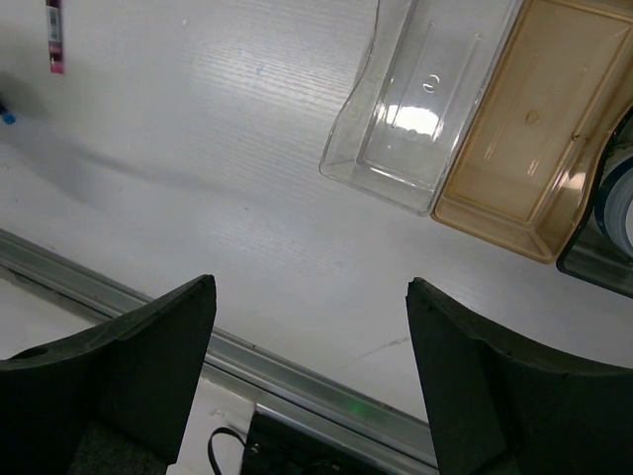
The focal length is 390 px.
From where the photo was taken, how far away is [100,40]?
0.36 m

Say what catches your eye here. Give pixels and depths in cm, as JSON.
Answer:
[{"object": "metal rail", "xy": [297, 371], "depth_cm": 39.1}, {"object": "roll", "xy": [618, 198], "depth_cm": 20.9}]

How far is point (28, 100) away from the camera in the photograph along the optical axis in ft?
1.33

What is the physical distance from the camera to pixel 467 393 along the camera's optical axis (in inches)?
3.37

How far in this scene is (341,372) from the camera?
37.4cm

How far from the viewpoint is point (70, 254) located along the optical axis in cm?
44.7

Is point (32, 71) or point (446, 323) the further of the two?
point (32, 71)

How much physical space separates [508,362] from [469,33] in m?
0.27

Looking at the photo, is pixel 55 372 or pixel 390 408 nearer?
pixel 55 372

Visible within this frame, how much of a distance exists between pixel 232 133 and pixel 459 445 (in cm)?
31.2

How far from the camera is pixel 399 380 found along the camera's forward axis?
35.8 cm

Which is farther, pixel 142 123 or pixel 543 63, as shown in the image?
pixel 142 123

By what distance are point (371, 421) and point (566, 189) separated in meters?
0.27

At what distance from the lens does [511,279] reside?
0.30 metres

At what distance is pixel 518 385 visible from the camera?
0.205ft

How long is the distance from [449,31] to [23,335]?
1.982 feet

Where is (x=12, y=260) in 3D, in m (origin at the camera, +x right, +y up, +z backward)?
(-0.394, -0.033, -0.483)

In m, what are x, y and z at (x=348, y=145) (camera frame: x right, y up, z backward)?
(0.019, 0.072, -0.316)
